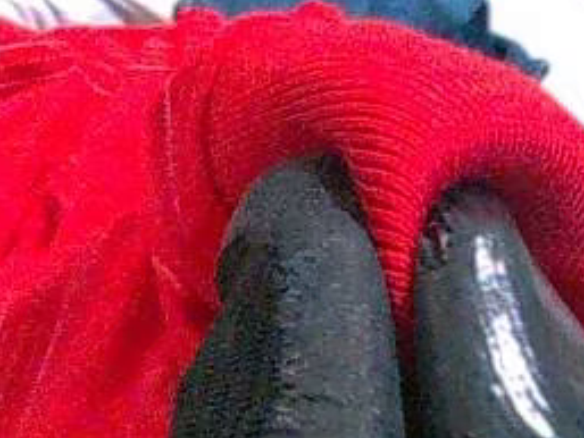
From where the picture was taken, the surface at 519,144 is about 7.9cm away.
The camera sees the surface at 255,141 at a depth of 9.7cm.
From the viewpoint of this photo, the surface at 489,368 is 6.2cm away.
